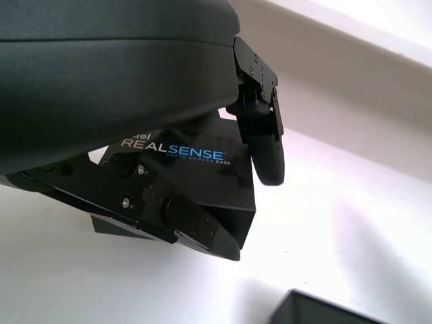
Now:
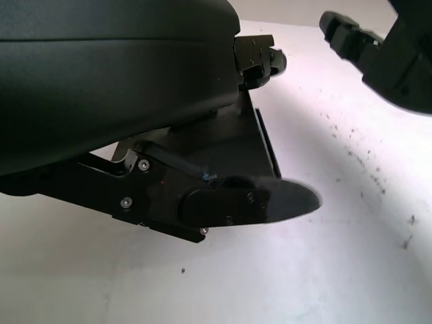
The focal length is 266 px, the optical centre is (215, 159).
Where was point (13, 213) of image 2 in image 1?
out of view
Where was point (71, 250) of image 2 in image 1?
out of view
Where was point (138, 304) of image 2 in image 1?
out of view
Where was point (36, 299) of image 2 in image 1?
out of view
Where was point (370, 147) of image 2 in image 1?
out of view
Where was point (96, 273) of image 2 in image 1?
out of view
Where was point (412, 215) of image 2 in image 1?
out of view
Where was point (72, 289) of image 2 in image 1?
out of view
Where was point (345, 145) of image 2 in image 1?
out of view
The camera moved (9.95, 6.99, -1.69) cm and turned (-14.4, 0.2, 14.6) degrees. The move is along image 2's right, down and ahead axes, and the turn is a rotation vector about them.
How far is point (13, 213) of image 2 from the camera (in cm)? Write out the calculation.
Match in image 1: out of view, so can't triangulate
Depth by eye ≈ 16.0 cm
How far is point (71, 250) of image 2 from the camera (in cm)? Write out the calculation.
Match in image 1: out of view, so can't triangulate
Depth by eye ≈ 15.1 cm
